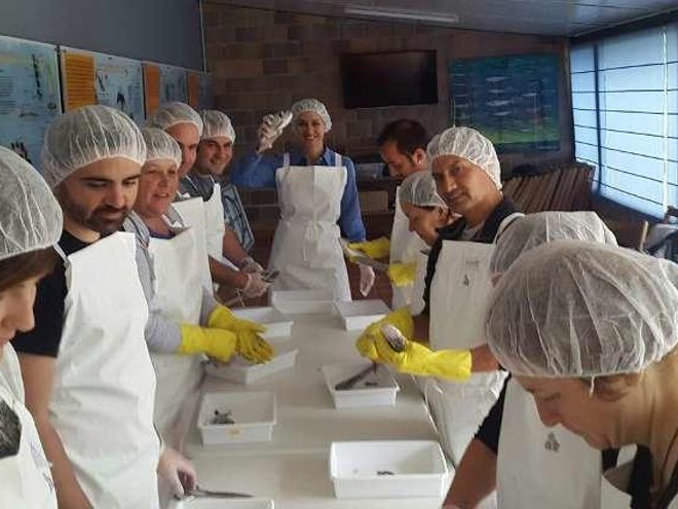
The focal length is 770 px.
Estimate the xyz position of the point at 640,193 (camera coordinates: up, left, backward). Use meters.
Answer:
(0.49, -2.43, -6.30)

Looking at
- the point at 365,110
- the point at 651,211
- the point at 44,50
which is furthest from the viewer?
the point at 365,110

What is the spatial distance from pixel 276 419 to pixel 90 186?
0.79m

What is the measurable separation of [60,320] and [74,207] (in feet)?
0.95

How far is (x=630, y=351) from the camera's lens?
0.92 m

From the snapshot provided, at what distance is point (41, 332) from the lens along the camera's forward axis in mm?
1392

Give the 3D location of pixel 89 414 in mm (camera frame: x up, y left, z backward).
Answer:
(-328, 511, -1569)

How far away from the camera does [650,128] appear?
5.92 metres

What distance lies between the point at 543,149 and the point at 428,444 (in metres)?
6.82

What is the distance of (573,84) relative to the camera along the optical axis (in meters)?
8.04

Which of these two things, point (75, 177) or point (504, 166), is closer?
point (75, 177)

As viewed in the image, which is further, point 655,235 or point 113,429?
point 655,235

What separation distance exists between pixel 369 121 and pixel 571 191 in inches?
82.6

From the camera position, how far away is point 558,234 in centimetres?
149

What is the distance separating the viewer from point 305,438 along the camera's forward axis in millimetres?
1923

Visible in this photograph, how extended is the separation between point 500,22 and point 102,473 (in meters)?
6.14

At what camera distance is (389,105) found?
785cm

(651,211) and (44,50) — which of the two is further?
(651,211)

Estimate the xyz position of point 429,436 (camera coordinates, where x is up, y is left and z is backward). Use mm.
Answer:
(-457, -228, -1952)

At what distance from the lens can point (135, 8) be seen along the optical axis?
4.40 m

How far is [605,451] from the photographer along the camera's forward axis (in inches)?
48.4

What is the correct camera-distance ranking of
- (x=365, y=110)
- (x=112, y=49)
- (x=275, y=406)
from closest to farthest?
(x=275, y=406)
(x=112, y=49)
(x=365, y=110)

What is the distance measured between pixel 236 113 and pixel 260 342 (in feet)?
18.9
